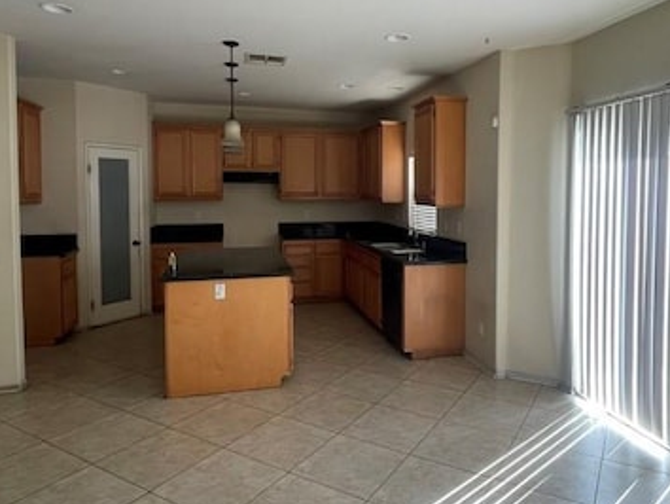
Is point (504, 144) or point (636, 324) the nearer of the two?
point (636, 324)

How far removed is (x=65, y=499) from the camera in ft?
8.75

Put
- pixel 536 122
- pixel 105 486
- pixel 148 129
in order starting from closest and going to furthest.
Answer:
pixel 105 486
pixel 536 122
pixel 148 129

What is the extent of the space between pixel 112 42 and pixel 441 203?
10.2ft

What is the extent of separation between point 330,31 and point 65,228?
12.7 ft

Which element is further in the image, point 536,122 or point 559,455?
point 536,122

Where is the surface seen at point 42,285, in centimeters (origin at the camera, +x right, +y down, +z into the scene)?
(-289, 29, 505)

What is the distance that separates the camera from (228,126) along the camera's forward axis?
12.4 feet

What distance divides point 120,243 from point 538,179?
4.82 m

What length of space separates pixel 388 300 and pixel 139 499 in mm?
2914

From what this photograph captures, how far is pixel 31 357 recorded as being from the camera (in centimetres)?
486

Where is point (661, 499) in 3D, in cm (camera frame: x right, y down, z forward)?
(170, 126, 241)

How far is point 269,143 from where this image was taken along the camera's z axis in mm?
6705

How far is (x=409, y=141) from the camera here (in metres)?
5.80

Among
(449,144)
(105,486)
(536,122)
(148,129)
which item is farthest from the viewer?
(148,129)

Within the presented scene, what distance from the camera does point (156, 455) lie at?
3053 mm

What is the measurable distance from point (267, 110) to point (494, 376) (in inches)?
192

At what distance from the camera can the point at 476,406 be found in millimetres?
3518

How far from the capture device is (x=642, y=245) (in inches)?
111

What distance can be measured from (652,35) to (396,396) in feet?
10.1

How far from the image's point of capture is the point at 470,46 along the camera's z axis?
362 centimetres

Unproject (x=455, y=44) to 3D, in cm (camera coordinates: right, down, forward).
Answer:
(98, -168, 358)

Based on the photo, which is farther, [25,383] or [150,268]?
[150,268]
